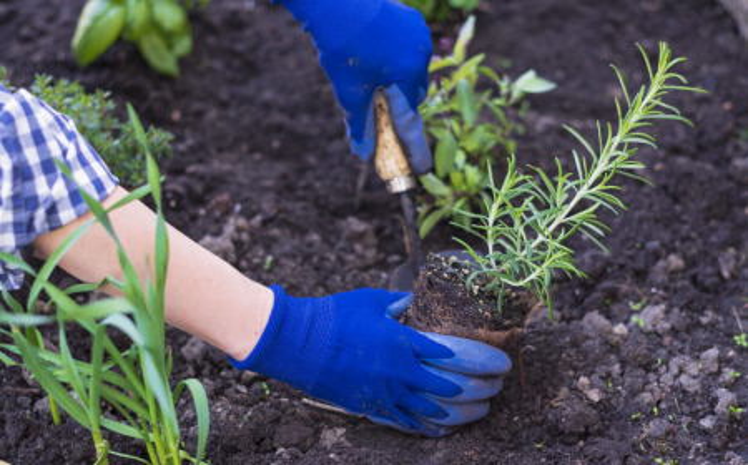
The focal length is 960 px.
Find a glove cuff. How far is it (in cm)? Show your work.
Location: (293, 341)
Endpoints: (273, 377), (316, 299)
Span in the image = sqrt((316 - 273)**2 + (377 - 299)**2) = 89 px
Real span ~ 7.3 cm
Distance from the camera = focal length * real span / span in the image = 960 * 7.3 / 89 = 78.7 cm
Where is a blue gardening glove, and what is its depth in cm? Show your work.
Location: (378, 362)
Endpoints: (265, 329), (494, 392)
Span in the image = sqrt((494 - 265)**2 + (392 - 329)**2) = 238 px
Real span ~ 19.5 cm
Distance from the camera = focal length * real span / span in the image = 960 * 19.5 / 238 = 78.7 cm
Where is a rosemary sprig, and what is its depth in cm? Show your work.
Location: (557, 200)
Endpoints: (484, 289), (684, 60)
Span in the image = sqrt((684 - 484)**2 + (289 - 60)**2) = 304 px
Real span ~ 24.6 cm
Distance from the camera = focal length * real span / span in the image = 960 * 24.6 / 304 = 77.7 cm
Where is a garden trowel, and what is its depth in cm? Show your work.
Location: (401, 188)
Endpoints: (381, 90), (411, 289)
Span in the image = sqrt((411 - 381)**2 + (289 - 90)**2) = 201 px
Real span ~ 19.2 cm
Distance from the camera = focal length * real span / span in the image = 960 * 19.2 / 201 = 91.7 cm
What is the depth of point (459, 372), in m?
0.788
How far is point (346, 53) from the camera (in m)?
0.869
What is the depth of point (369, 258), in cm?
100.7
